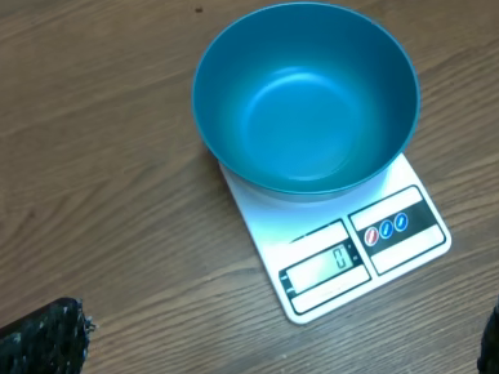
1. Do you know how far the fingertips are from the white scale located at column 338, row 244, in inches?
10.0 in.
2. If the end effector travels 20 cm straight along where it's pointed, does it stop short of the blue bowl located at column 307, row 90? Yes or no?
Yes.
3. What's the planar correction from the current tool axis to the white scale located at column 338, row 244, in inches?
Right by 1.6 in; down by 5.1 in.
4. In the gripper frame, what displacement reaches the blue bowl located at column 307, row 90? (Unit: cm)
Right by 1.5 cm; down by 2.7 cm; forward by 30.4 cm.
